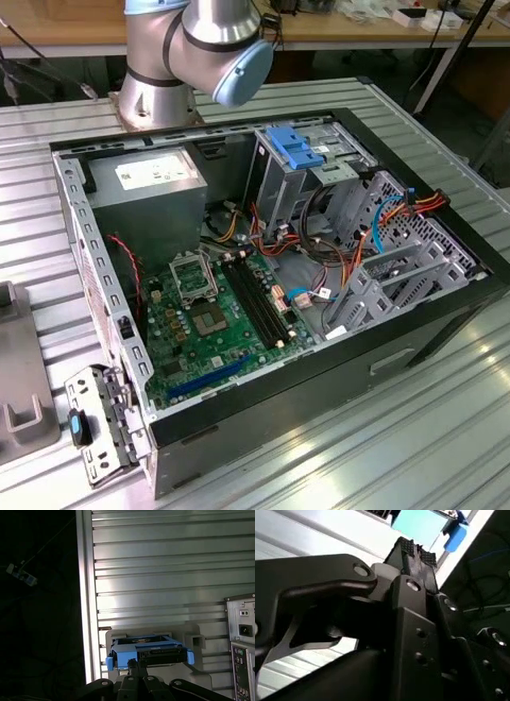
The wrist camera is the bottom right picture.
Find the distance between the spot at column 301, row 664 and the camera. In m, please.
0.501 meters
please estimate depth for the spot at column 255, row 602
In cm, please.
8.0 centimeters
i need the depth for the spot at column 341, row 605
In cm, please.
10.7 centimeters
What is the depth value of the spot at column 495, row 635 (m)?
0.122 meters
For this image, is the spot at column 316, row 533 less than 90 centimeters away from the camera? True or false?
true
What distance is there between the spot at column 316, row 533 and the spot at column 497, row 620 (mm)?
1215 millimeters
